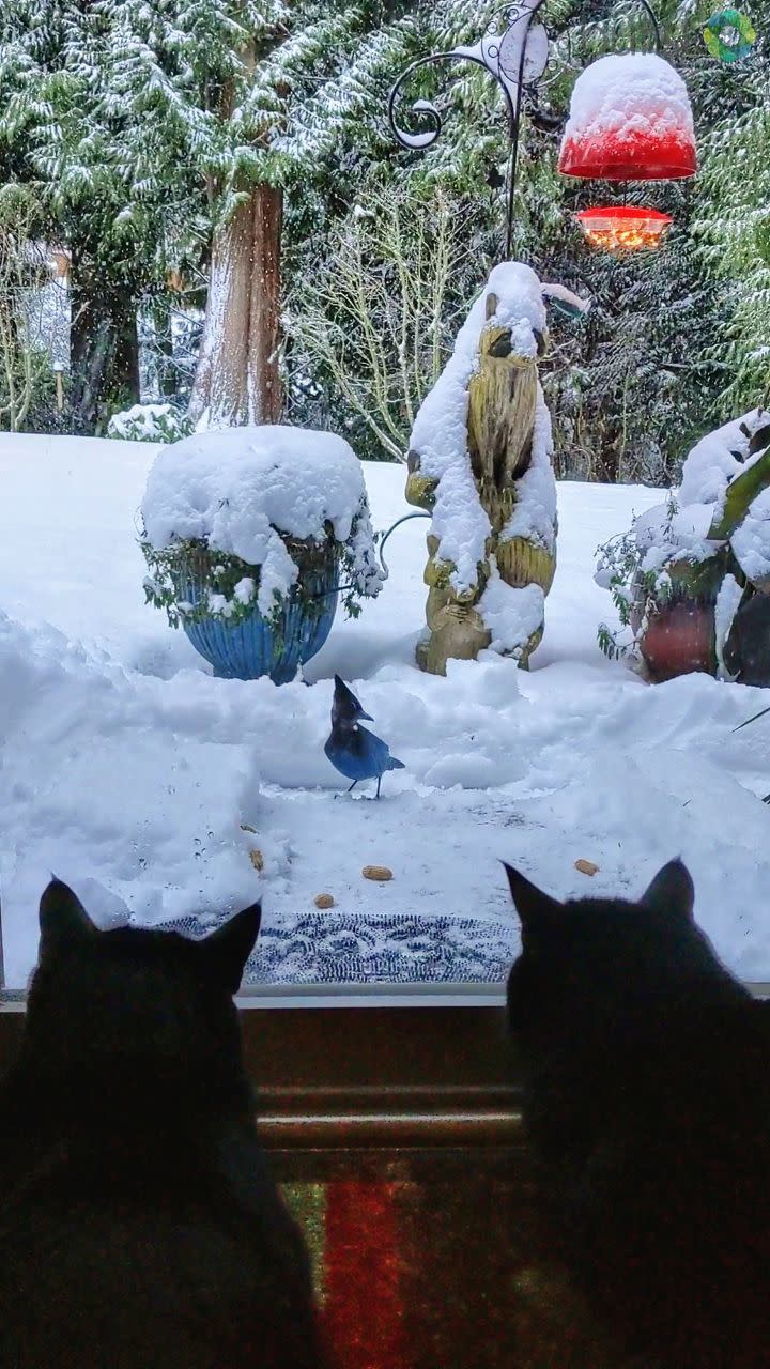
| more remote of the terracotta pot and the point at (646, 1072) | The terracotta pot. |
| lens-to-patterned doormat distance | 2.78 metres. |
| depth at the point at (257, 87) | 2.87 metres. |
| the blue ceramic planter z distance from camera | 3.43 metres. |
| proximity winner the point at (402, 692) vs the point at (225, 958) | The point at (225, 958). |
